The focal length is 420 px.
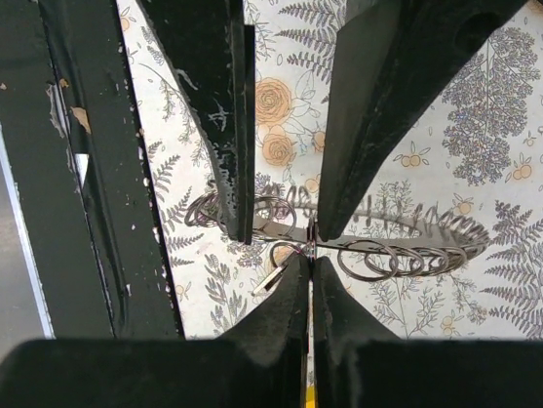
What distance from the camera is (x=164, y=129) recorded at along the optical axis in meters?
0.379

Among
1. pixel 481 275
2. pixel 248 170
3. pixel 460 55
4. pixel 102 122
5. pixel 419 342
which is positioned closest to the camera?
pixel 419 342

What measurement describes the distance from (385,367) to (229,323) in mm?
383

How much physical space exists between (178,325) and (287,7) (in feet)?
0.981

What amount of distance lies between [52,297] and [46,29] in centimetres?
23.8

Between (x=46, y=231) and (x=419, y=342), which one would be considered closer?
(x=419, y=342)

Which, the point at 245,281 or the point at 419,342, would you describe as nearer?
the point at 419,342

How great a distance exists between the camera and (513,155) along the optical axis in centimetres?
34.2

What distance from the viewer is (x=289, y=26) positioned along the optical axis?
0.352 m

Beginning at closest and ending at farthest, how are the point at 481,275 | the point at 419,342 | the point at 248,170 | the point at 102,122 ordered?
the point at 419,342 → the point at 248,170 → the point at 481,275 → the point at 102,122

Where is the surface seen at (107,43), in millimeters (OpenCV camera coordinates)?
(-138, -136, 374)

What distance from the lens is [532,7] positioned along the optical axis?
0.323 metres

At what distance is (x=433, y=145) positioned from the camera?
13.78 inches

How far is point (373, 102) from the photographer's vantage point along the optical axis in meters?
0.090

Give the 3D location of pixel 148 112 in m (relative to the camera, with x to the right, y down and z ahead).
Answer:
(-0.105, -0.079, 0.378)

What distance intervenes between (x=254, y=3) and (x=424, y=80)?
0.307m

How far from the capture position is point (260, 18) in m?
0.354

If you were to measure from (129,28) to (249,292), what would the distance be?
0.250 metres

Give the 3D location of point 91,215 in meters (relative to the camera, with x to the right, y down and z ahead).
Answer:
(-0.161, 0.010, 0.398)

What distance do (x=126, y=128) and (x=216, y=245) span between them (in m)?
0.129

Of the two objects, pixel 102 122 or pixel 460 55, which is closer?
pixel 460 55

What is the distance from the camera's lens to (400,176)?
0.357m

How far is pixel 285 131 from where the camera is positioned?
1.198 feet
